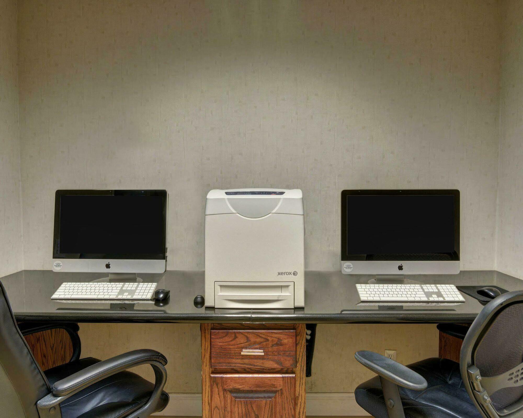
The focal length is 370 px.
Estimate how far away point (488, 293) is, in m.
1.637
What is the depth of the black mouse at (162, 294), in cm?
160.8
